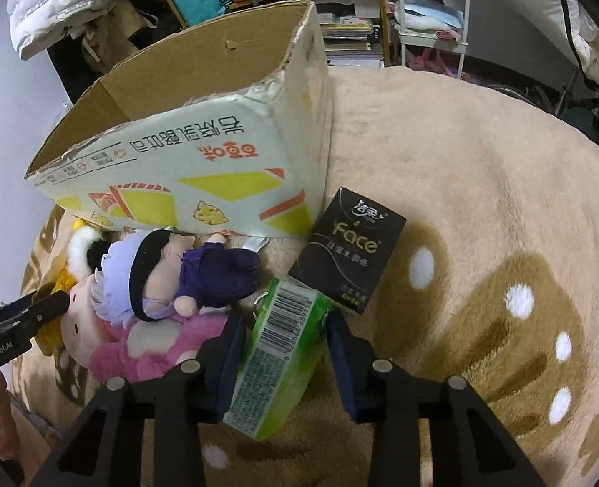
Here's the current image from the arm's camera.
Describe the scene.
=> A black gripper holds or straddles a green packet with a barcode above a tan, plush blanket with brown and white patterns. Nearby are a black packet marked "Face", a few plush toys and an open cardboard box with printed sides. Shelves and assorted household items are visible in the background.
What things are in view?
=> Cardboard box, plush toys, black packet, green packet, blanket, gripper
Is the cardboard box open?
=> Yes, the cardboard box is open at the top.
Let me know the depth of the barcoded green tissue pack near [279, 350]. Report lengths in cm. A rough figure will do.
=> Approximately 10 cm.
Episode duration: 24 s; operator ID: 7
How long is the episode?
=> 24 s
